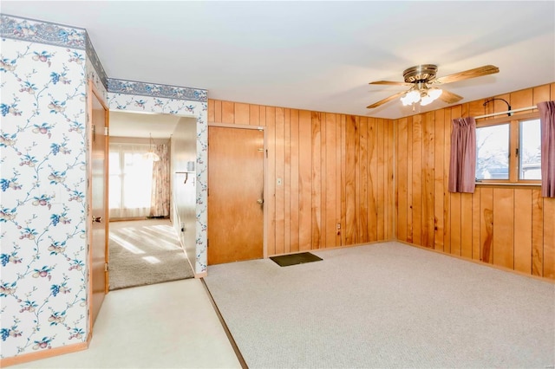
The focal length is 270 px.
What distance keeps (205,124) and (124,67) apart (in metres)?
1.05

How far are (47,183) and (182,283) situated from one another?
1.89m

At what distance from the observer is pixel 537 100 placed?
3373mm

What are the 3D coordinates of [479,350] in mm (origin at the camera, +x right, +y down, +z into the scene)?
(1473, 1214, 2004)

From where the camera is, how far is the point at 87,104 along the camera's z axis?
2.15 meters

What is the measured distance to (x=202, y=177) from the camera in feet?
11.6

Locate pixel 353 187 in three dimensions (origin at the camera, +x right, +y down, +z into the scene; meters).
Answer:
(1.40, 0.06, 5.05)

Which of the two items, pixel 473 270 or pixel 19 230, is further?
pixel 473 270

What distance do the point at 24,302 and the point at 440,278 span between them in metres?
4.08

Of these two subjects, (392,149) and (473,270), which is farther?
(392,149)

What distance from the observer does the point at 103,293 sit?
9.51 ft

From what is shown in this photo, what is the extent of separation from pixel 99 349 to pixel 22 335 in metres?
0.50

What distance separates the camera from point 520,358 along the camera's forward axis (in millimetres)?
1911

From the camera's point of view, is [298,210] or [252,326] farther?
[298,210]

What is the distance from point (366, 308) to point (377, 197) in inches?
118

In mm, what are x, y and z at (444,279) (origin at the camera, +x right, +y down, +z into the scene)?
(2052, 1167, 3371)

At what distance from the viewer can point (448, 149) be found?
4.36 m

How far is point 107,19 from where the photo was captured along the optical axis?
6.35 ft

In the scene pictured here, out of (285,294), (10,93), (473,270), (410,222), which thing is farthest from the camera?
(410,222)

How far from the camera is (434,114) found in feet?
15.1

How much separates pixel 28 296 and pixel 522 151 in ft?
17.5

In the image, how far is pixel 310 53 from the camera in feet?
8.11

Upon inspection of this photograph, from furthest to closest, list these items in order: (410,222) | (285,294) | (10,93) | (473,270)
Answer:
(410,222), (473,270), (285,294), (10,93)
